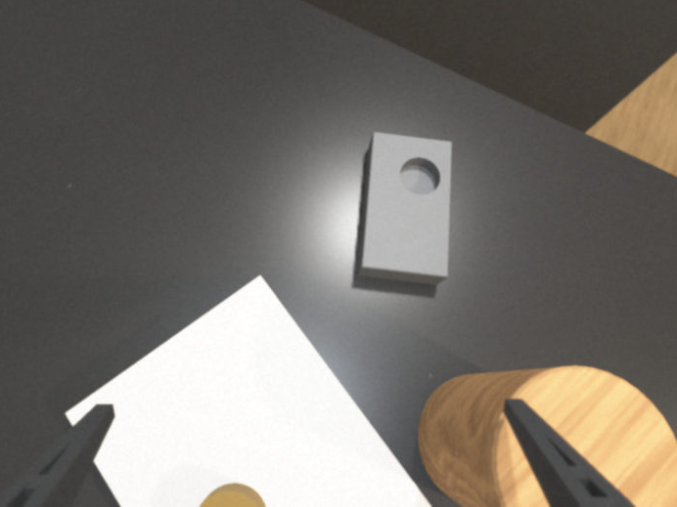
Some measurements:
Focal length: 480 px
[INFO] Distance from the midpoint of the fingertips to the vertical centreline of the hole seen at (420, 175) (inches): 4.4
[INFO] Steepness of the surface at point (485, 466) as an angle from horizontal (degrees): 90
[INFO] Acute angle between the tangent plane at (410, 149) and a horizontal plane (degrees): 0
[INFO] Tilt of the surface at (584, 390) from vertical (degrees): 90
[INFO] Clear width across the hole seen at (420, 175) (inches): 0.8
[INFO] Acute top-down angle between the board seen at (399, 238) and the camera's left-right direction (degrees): 84
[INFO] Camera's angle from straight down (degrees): 16
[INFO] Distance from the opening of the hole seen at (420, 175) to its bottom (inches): 0.3
